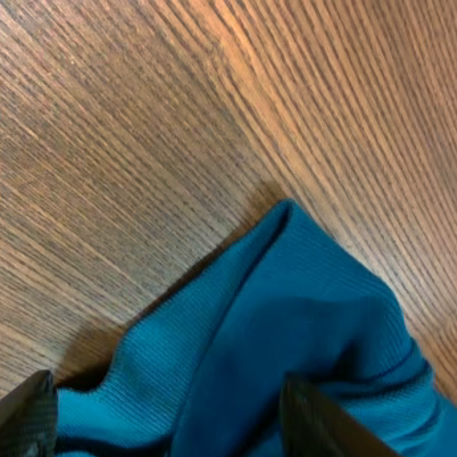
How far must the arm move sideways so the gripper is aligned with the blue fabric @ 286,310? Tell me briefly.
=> Around 3.9 cm to the right.
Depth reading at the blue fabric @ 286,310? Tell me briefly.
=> Depth: 14.5 cm.
